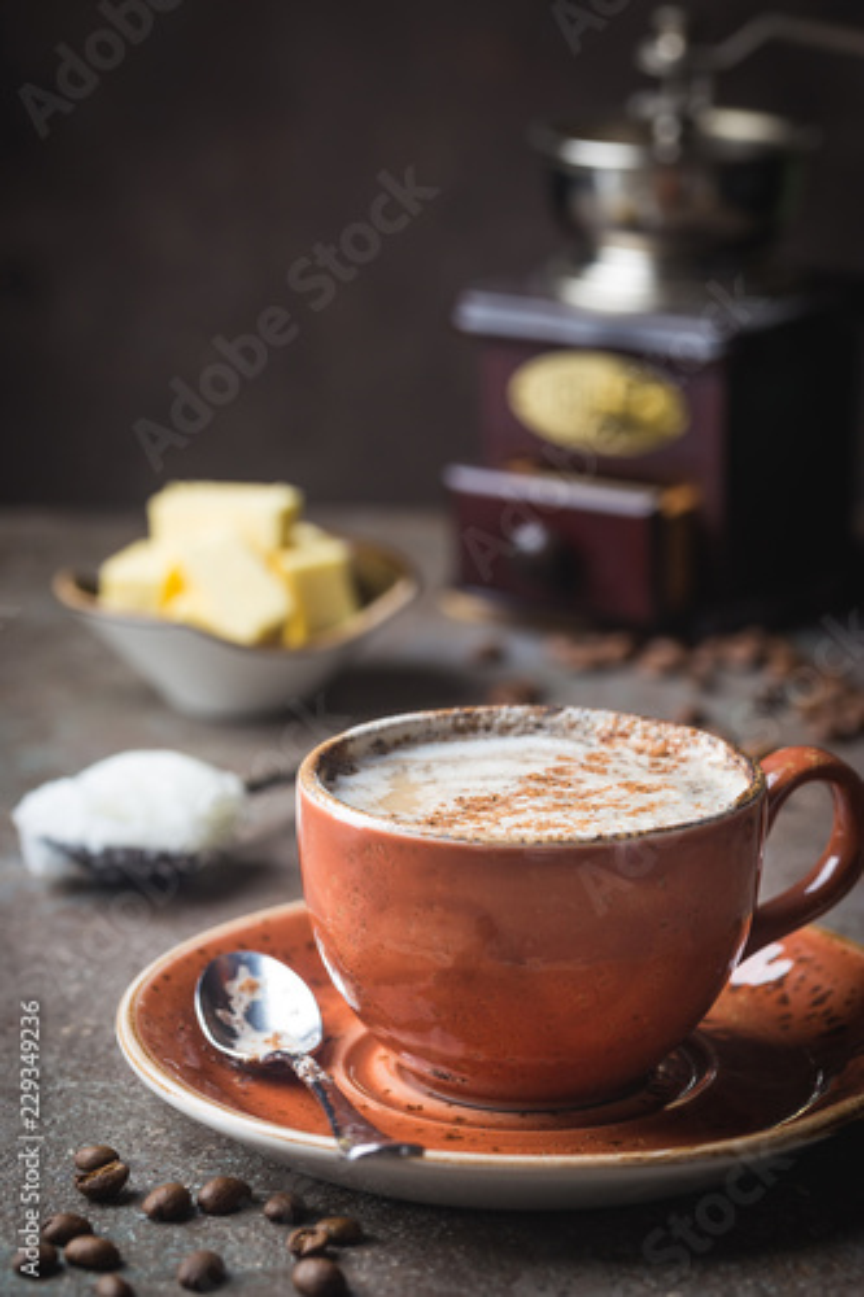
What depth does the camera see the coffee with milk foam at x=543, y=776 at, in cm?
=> Its depth is about 56.2 cm.
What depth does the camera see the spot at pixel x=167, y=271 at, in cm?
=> Its depth is about 108.8 cm.
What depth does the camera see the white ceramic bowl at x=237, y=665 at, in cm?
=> Its depth is about 77.5 cm.
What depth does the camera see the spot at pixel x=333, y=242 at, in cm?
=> Its depth is about 107.5 cm.
